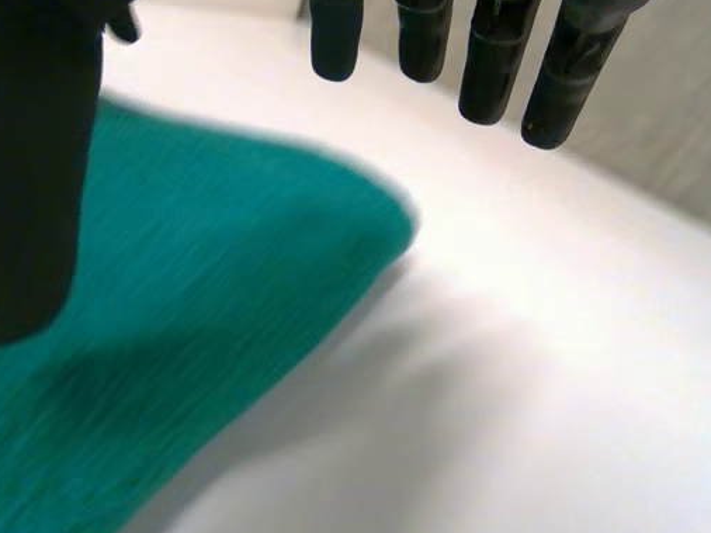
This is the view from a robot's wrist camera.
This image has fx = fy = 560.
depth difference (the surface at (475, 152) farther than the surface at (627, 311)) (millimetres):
154
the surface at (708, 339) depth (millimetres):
369
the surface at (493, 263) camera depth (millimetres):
356
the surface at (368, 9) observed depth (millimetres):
784
